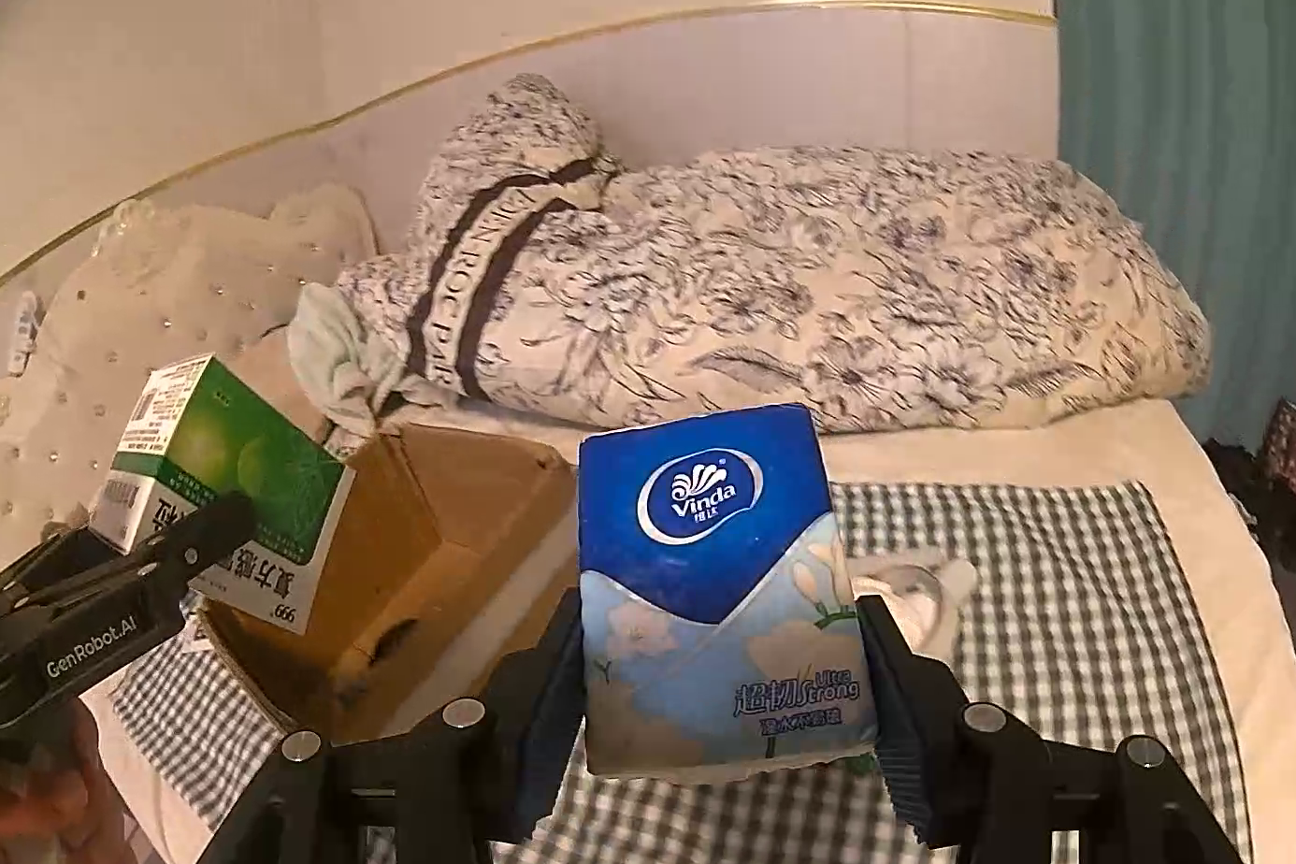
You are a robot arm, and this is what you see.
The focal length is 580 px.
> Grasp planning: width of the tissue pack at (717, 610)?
5.0 cm
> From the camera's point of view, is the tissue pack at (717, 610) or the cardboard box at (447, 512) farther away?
the cardboard box
